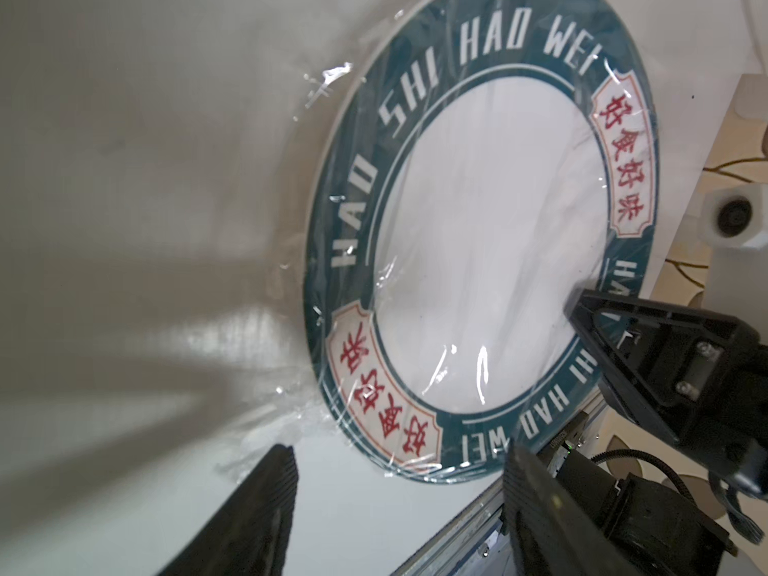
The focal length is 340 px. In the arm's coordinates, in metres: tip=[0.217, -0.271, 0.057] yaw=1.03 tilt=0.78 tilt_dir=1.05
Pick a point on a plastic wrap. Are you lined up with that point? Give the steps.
Plastic wrap: pixel (482, 203)
Spot straight below the gripper: (331, 392)
Error right in the image ≈ 0.071 m
Error up in the image ≈ 0.049 m
Image right, in the arm's axes = (cos(yaw), sin(yaw)) = (cos(1.03), sin(1.03)) = (0.515, 0.857)
Image up, in the arm's axes = (-sin(yaw), cos(yaw)) = (-0.857, 0.515)
Move = error right * image right + error up * image up = 0.071 * (0.515, 0.857) + 0.049 * (-0.857, 0.515) = (-0.005, 0.086) m
Target = tip + move = (0.217, -0.271) + (-0.005, 0.086) = (0.212, -0.185) m
Distance to move = sqrt((-0.005)^2 + 0.086^2) = 0.086 m
Lined up (within 0.02 m)? 0.086 >= 0.02, so no
